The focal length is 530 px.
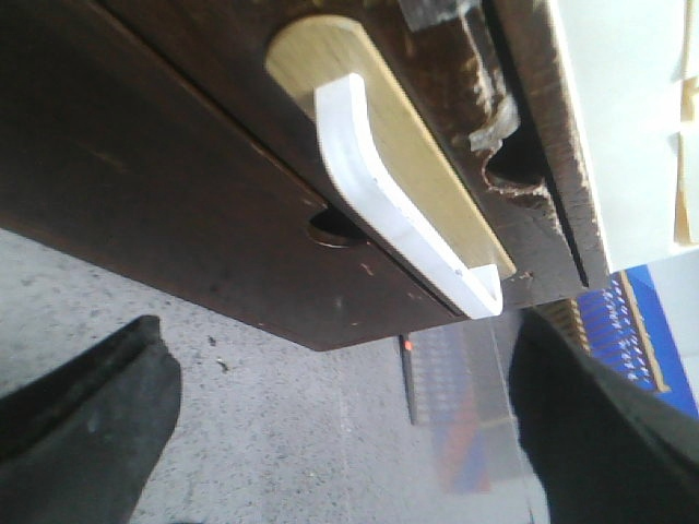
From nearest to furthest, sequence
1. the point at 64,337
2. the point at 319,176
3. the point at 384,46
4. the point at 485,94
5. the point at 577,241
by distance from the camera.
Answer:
the point at 384,46, the point at 485,94, the point at 319,176, the point at 64,337, the point at 577,241

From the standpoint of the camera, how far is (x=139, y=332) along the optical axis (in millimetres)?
93

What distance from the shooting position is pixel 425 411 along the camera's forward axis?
549 millimetres

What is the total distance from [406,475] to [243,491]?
0.222 m

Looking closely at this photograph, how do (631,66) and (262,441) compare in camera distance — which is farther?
(262,441)

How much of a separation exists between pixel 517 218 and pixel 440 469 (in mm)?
389

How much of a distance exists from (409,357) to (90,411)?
493mm

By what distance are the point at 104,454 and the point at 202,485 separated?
213 millimetres

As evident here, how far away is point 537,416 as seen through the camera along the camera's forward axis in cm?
9.5

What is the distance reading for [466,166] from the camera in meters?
0.199

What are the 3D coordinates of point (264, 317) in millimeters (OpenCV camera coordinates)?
(-51, 48, 322)

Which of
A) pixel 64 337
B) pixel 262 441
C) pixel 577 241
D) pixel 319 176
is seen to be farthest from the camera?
pixel 262 441

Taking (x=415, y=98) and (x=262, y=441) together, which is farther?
(x=262, y=441)

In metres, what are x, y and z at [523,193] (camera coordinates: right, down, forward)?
(0.071, -0.018, 0.221)

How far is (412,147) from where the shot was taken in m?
0.181

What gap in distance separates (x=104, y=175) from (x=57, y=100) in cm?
3.6

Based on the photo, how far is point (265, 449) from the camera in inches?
12.37

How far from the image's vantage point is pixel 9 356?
202 mm

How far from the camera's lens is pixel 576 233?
25.9 cm

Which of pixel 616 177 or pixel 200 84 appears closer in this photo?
pixel 200 84

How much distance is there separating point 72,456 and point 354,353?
15.01 inches

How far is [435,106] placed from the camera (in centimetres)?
16.9

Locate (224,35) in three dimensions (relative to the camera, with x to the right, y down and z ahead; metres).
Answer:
(-0.033, -0.052, 0.140)
